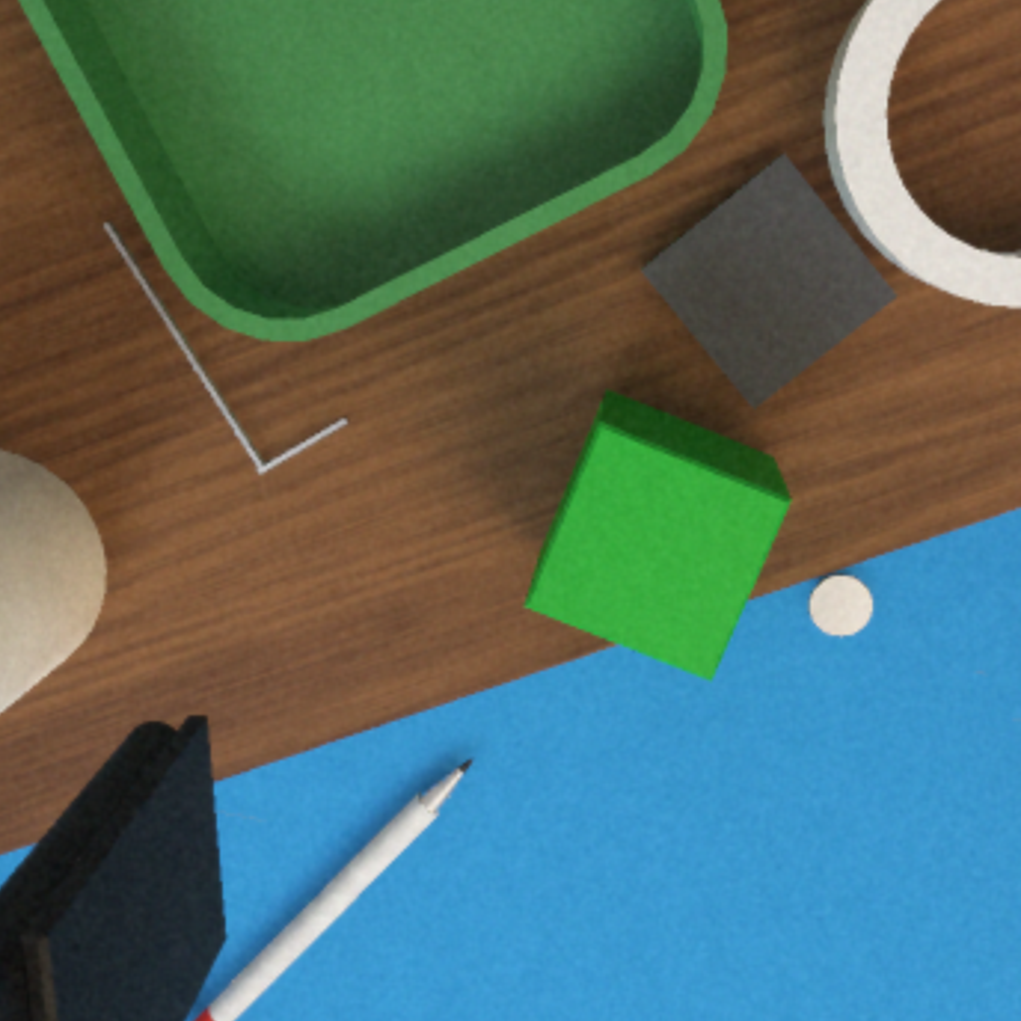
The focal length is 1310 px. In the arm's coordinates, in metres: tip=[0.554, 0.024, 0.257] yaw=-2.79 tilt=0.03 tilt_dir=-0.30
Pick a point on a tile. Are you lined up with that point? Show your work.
Tile: at (770, 280)
Going straight down, the gripper lands at: (676, 350)
Gap right in the picture: about 0.027 m
Gap up in the picture: about 0.020 m
Picture right, in the arm's axes = (cos(yaw), sin(yaw)) = (cos(-2.79), sin(-2.79)) = (-0.939, -0.344)
Picture up, in the arm's axes = (-sin(yaw), cos(yaw)) = (0.344, -0.939)
Move = gap right * picture right + gap up * picture up = 0.027 * (-0.939, -0.344) + 0.020 * (0.344, -0.939) = (-0.018, -0.028) m
Target = tip + move = (0.554, 0.024) + (-0.018, -0.028) = (0.536, -0.004) m
Length of the move = sqrt((-0.018)^2 + (-0.028)^2) = 0.033 m
Lined up (within 0.02 m)? 0.033 >= 0.02, so no
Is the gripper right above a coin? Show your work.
Coin: at (841, 603)
Going straight down, the gripper lands at: (676, 350)
Gap right in the picture: about 0.046 m
Gap up in the picture: about -0.077 m
Picture right, in the arm's axes = (cos(yaw), sin(yaw)) = (cos(-2.79), sin(-2.79)) = (-0.939, -0.344)
Picture up, in the arm's axes = (-sin(yaw), cos(yaw)) = (0.344, -0.939)
Move = gap right * picture right + gap up * picture up = 0.046 * (-0.939, -0.344) + (-0.077) * (0.344, -0.939) = (-0.070, 0.056) m
Target = tip + move = (0.554, 0.024) + (-0.070, 0.056) = (0.484, 0.080) m
Length of the move = sqrt((-0.070)^2 + 0.056^2) = 0.090 m
Lined up (within 0.02 m)? 0.090 >= 0.02, so no
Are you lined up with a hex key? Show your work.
Hex key: at (206, 378)
Going straight down, the gripper lands at: (676, 350)
Gap right in the picture: about -0.137 m
Gap up in the picture: about -0.004 m
Picture right, in the arm's axes = (cos(yaw), sin(yaw)) = (cos(-2.79), sin(-2.79)) = (-0.939, -0.344)
Picture up, in the arm's axes = (-sin(yaw), cos(yaw)) = (0.344, -0.939)
Move = gap right * picture right + gap up * picture up = -0.137 * (-0.939, -0.344) + (-0.004) * (0.344, -0.939) = (0.127, 0.051) m
Target = tip + move = (0.554, 0.024) + (0.127, 0.051) = (0.681, 0.075) m
Length of the move = sqrt(0.127^2 + 0.051^2) = 0.137 m
Lined up (within 0.02 m)? 0.137 >= 0.02, so no
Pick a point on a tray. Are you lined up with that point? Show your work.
Tray: at (366, 37)
Going straight down, the gripper lands at: (676, 350)
Gap right in the picture: about -0.084 m
Gap up in the picture: about 0.091 m
Picture right, in the arm's axes = (cos(yaw), sin(yaw)) = (cos(-2.79), sin(-2.79)) = (-0.939, -0.344)
Picture up, in the arm's axes = (-sin(yaw), cos(yaw)) = (0.344, -0.939)
Move = gap right * picture right + gap up * picture up = -0.084 * (-0.939, -0.344) + 0.091 * (0.344, -0.939) = (0.110, -0.057) m
Target = tip + move = (0.554, 0.024) + (0.110, -0.057) = (0.664, -0.033) m
Length of the move = sqrt(0.110^2 + (-0.057)^2) = 0.124 m
Lined up (within 0.02 m)? 0.124 >= 0.02, so no
